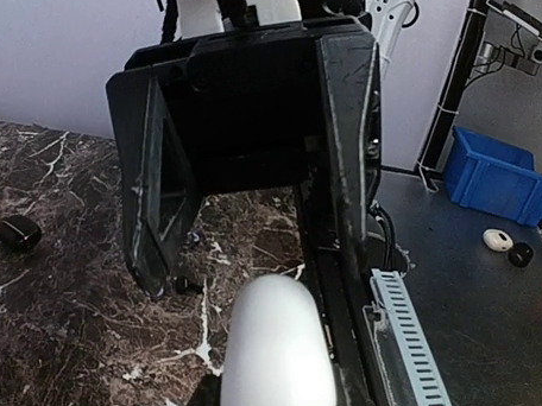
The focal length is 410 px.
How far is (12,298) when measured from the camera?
0.343 meters

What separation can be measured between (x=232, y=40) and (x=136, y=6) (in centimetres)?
60.7

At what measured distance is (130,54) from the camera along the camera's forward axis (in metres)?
0.679

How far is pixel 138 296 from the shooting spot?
15.59 inches

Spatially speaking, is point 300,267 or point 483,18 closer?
point 300,267

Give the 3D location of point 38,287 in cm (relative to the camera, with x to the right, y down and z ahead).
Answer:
(-23.7, 9.0, 36.7)

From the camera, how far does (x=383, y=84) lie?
0.732 meters

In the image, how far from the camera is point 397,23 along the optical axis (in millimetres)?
447

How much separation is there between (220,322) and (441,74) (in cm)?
62.0

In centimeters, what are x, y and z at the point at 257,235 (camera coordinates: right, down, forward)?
(-1.8, 4.3, 53.3)

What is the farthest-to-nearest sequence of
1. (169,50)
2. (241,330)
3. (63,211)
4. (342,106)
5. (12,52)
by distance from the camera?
(12,52) → (63,211) → (169,50) → (342,106) → (241,330)

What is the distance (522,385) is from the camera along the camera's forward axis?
1.208 feet

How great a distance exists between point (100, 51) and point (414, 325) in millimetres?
679

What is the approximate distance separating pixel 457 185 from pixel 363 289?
369 mm

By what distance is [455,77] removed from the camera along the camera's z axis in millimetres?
701

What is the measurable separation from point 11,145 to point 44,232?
256mm

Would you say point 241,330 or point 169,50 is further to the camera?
point 169,50

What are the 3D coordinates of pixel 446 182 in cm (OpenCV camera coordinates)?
(36.1, -3.9, 78.8)

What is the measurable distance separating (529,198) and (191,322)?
0.664 meters

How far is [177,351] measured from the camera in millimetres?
350

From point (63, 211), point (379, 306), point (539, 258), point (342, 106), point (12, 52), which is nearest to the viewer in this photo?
point (342, 106)

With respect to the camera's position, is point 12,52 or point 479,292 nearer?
point 479,292

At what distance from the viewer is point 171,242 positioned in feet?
0.428
